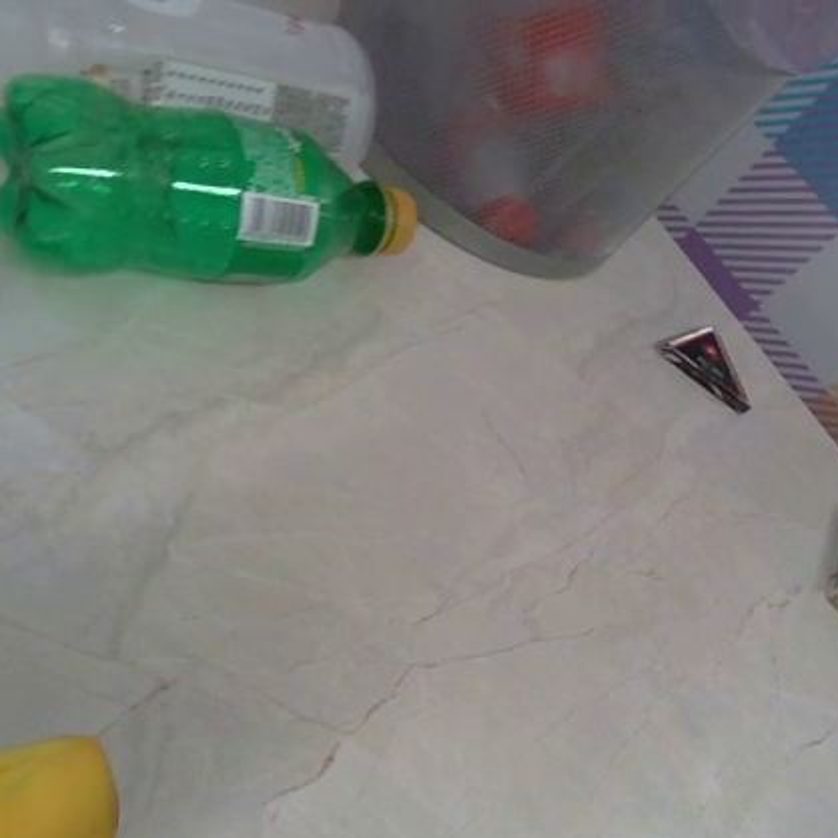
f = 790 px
[request] To bring the red triangle to the green bottle, is the motion to the right or to the left in the image?
[reply] left
[request] Robot gripper fingers open to 2.8 cm: is the green bottle narrow enough to fit between them? Return a boolean.
[reply] false
[request] Vertical direction only, in the image: which way is the red triangle from the green bottle, up or down?
[reply] down
[request] To reach where the green bottle sits, must the red triangle move closer to the camera or farther from the camera?
[reply] closer
